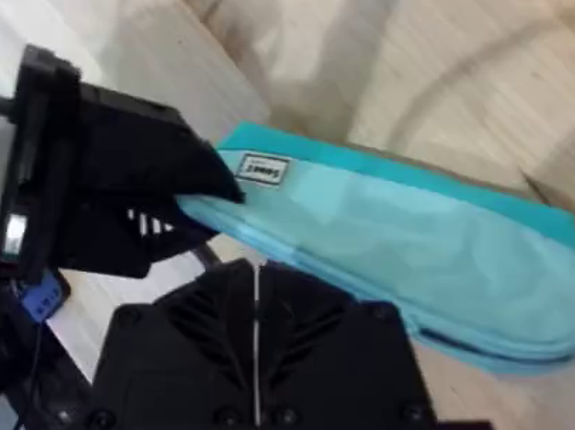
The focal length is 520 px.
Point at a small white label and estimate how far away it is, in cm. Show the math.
Pixel: (262, 167)
Edges: (242, 163), (284, 173)
Size in pixels = √((284 - 242)² + (173 - 163)²) = 43 px
True size ≈ 2.6 cm
Depth = focal length · true size / size in pixels = 520 · 2.6 / 43 = 31.4 cm
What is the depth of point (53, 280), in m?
0.508
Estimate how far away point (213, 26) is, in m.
0.344
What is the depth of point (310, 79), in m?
0.321
